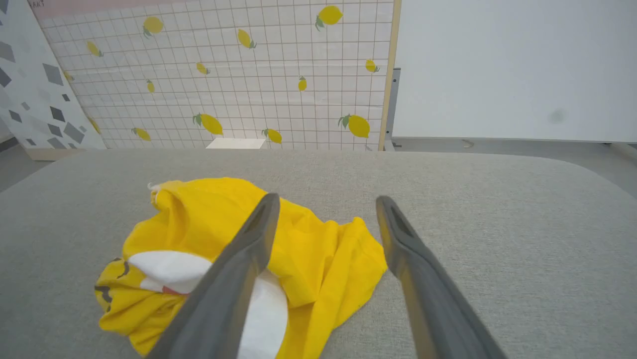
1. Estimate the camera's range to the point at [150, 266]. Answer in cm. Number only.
16.0
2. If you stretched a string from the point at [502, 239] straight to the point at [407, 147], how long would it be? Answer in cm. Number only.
98.2
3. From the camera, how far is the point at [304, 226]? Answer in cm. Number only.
26.8
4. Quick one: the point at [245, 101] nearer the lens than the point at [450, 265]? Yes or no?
no
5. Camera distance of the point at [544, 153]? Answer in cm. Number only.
112.9
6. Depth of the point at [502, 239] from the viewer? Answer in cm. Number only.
27.0
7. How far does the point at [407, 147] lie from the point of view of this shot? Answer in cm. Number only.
119.8
